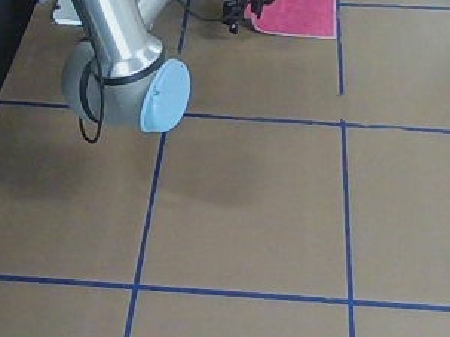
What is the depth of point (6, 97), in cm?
127.3
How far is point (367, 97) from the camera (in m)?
1.281
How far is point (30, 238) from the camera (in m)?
1.078
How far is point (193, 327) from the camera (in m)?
0.978
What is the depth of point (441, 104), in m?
1.269
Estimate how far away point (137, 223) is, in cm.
109.5
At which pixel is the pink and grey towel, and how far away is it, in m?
(306, 6), 1.448 m
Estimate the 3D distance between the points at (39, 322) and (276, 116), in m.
0.644
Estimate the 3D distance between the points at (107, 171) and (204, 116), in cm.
24.9
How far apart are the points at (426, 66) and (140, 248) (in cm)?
80.9
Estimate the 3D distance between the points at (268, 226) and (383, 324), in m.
0.280
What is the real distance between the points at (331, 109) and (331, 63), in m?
0.144
